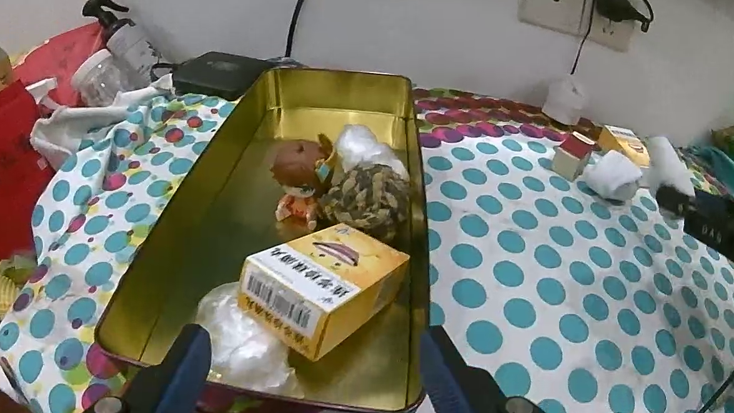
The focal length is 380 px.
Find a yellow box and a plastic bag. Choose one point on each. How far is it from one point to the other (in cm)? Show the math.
Yellow box: pixel (326, 288), depth: about 17.0 cm
Plastic bag: pixel (245, 345), depth: about 17.4 cm
Gap in the image plane: about 4.8 cm
Depth gap = 17.4 - 17.0 = 0.4 cm
Straight-line distance = sqrt(gap in the image plane^2 + depth gap^2) = sqrt(4.8^2 + 0.4^2) = 4.8 cm
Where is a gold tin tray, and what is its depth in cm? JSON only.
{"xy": [338, 89], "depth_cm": 39.2}
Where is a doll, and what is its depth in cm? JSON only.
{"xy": [298, 176], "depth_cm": 24.7}
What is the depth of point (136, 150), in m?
0.39
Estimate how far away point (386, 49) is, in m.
0.47
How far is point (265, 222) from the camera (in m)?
0.29
